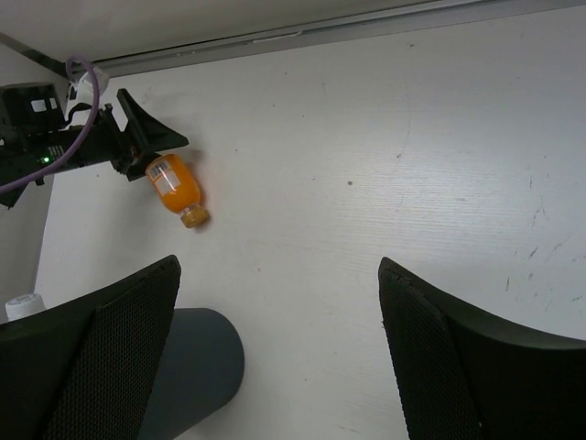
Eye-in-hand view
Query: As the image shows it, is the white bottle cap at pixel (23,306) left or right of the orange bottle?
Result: left
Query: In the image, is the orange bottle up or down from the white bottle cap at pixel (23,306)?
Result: up
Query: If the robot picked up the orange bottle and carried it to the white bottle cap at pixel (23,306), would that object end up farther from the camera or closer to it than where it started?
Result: closer
